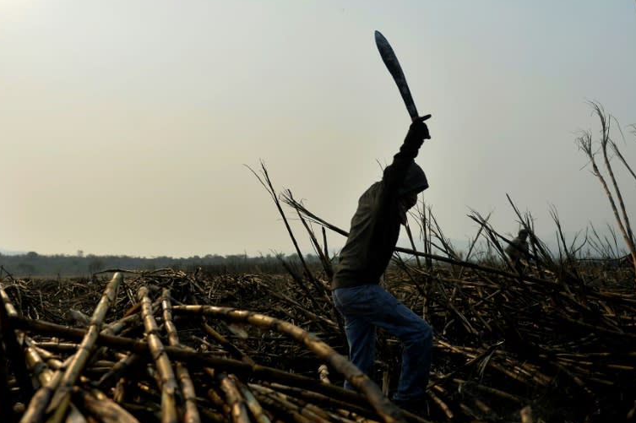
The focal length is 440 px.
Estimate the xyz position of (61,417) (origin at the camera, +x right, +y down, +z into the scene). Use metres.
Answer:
(-0.61, 0.49, 1.04)

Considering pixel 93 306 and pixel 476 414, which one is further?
pixel 93 306

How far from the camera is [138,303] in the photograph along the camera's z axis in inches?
69.8

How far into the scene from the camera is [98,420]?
1.09 metres

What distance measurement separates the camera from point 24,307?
420 centimetres

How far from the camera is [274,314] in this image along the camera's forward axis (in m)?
5.47

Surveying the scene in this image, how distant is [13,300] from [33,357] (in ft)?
11.4

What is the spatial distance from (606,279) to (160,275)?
6.93 meters

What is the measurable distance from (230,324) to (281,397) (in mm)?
393

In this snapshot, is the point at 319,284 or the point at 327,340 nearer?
the point at 319,284

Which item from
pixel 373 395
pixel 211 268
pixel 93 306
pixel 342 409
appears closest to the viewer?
pixel 373 395

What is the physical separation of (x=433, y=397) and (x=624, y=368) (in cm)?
110

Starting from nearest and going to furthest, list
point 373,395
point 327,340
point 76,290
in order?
point 373,395 → point 327,340 → point 76,290

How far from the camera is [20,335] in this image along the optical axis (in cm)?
141

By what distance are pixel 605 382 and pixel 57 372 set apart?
2.82 m

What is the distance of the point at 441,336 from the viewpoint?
369 cm

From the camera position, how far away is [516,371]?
10.1 feet

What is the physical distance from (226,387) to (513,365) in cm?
258

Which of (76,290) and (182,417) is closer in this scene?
(182,417)

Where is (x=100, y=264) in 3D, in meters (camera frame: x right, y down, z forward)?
(-25.92, 6.36, 52.23)

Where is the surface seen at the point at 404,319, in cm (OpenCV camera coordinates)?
(53, 67, 273)

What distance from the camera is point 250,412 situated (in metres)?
1.21

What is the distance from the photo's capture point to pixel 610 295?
9.62 ft
